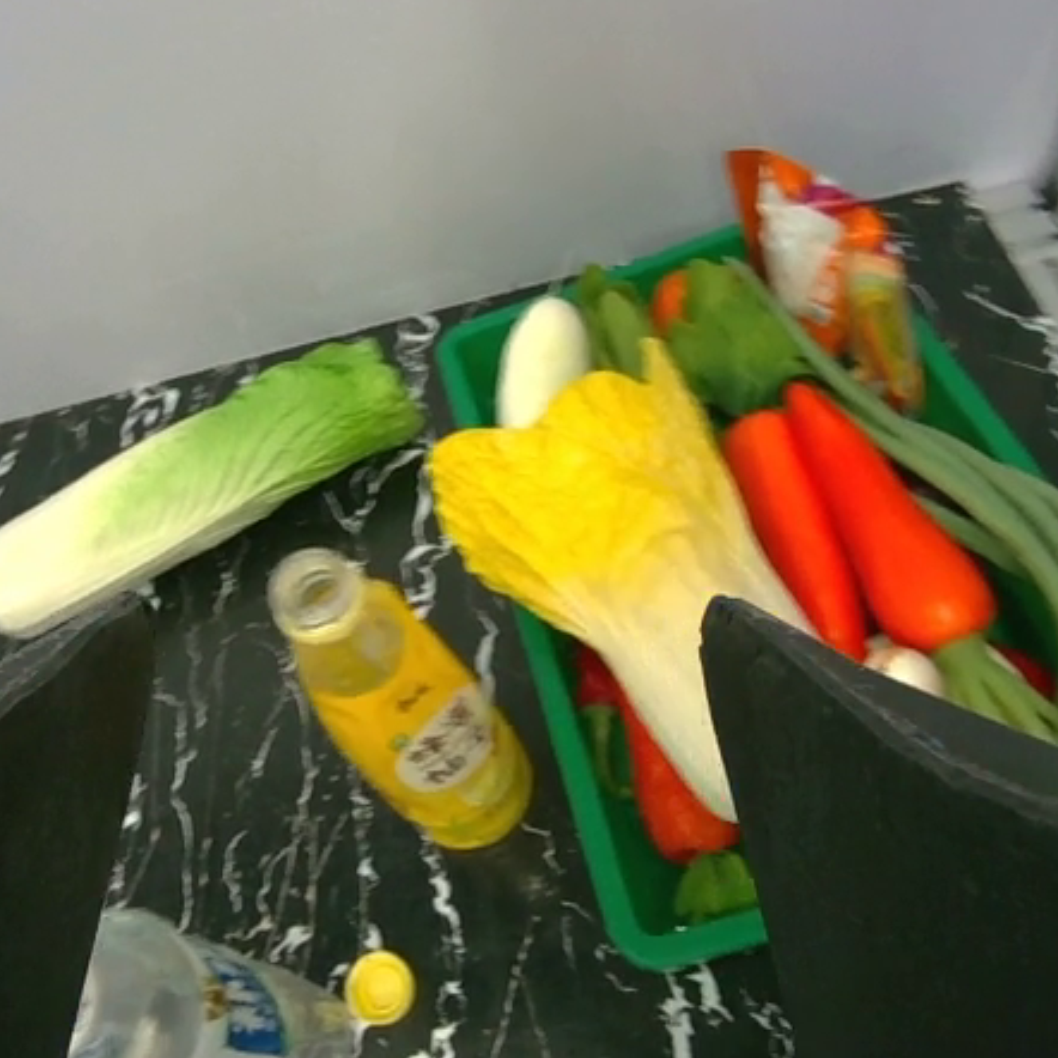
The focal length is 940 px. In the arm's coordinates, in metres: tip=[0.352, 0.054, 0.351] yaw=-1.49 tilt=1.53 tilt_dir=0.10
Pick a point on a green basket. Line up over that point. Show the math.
Green basket: at (633, 877)
Where the gripper would land: (675, 1002)
Gap right in the image: about -0.006 m
Gap up in the image: about 0.040 m
Image right, in the arm's axes = (cos(yaw), sin(yaw)) = (cos(-1.49), sin(-1.49)) = (0.081, -0.997)
Image up, in the arm's axes = (-sin(yaw), cos(yaw)) = (0.997, 0.081)
Move = gap right * image right + gap up * image up = -0.006 * (0.081, -0.997) + 0.040 * (0.997, 0.081) = (0.039, 0.009) m
New position = tip + move = (0.352, 0.054) + (0.039, 0.009) = (0.391, 0.063) m
Length of the move = sqrt(0.039^2 + 0.009^2) = 0.040 m
Lined up before moving (within 0.02 m)? 0.040 >= 0.02, so no
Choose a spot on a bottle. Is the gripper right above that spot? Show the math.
Bottle: at (398, 704)
Where the gripper would land: (675, 1002)
Gap right in the image: about -0.070 m
Gap up in the image: about 0.076 m
Image right, in the arm's axes = (cos(yaw), sin(yaw)) = (cos(-1.49), sin(-1.49)) = (0.081, -0.997)
Image up, in the arm's axes = (-sin(yaw), cos(yaw)) = (0.997, 0.081)
Move = gap right * image right + gap up * image up = -0.070 * (0.081, -0.997) + 0.076 * (0.997, 0.081) = (0.070, 0.076) m
New position = tip + move = (0.352, 0.054) + (0.070, 0.076) = (0.422, 0.130) m
Length of the move = sqrt(0.070^2 + 0.076^2) = 0.103 m
Lined up (within 0.02 m)? 0.103 >= 0.02, so no
